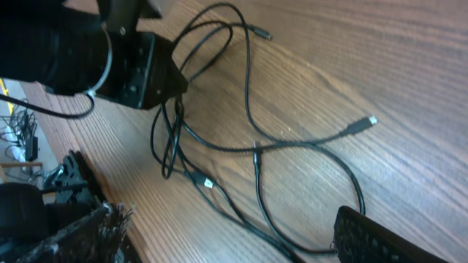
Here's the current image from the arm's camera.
Estimate how far from the lens the silver-tipped plug at column 368, row 120 is.
(A) 266 mm
(B) 123 mm
(C) 574 mm
(D) 57 mm
(A) 266 mm
